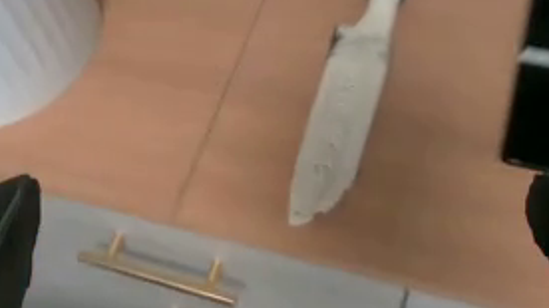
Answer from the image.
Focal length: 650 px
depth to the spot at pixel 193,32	49.4 cm
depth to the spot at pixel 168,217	42.7 cm
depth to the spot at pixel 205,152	44.3 cm
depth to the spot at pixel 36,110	47.0 cm
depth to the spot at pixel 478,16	47.6 cm
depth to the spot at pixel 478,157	42.3 cm
